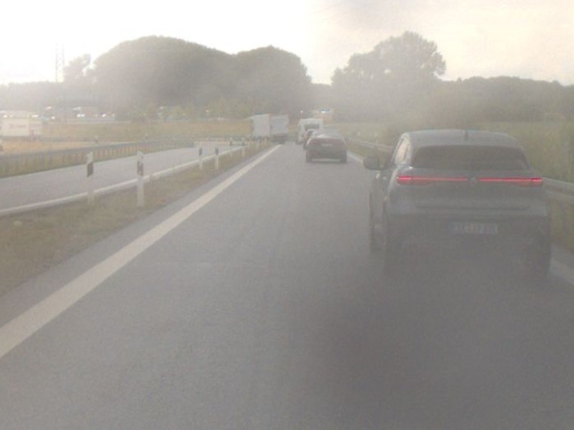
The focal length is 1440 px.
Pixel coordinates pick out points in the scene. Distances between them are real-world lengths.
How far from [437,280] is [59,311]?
3992mm

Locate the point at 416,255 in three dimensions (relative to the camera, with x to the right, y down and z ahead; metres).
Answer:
(1.27, 0.37, 14.12)

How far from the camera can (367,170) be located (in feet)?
46.8

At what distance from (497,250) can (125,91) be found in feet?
52.5

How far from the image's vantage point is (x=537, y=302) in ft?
46.0

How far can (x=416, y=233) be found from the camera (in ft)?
46.2

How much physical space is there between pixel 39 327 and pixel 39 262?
5900 mm

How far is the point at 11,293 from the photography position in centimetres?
1377

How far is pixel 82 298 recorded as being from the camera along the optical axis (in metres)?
13.1

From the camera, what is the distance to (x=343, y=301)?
1310 centimetres

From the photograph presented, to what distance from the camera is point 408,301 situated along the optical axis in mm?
14060

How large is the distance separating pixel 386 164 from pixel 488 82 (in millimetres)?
1262

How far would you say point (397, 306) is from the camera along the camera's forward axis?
1249cm

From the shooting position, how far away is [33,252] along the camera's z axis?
17.9 meters

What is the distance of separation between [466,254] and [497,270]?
331mm

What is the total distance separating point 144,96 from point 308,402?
2134cm

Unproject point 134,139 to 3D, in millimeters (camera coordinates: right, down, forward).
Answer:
(-3075, -1444, 29023)

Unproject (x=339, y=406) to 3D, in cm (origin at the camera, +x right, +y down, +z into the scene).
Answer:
(29, 101, 802)
